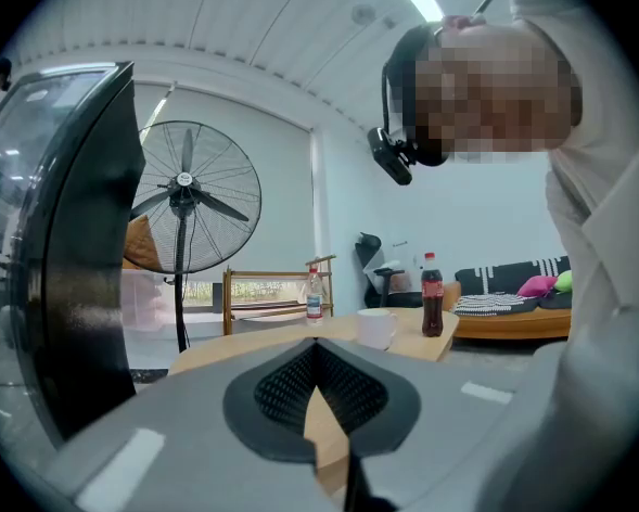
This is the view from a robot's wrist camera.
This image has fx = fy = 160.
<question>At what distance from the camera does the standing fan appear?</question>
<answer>56.6 cm</answer>
